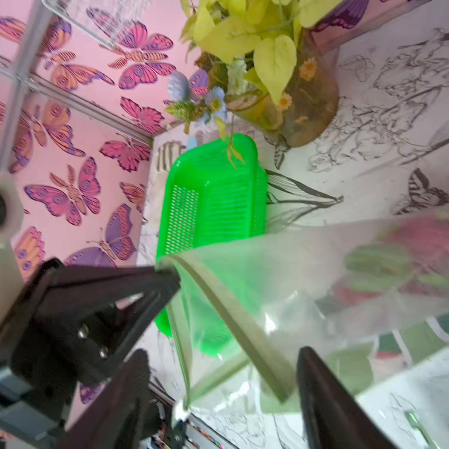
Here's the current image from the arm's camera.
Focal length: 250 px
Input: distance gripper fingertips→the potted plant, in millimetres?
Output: 259
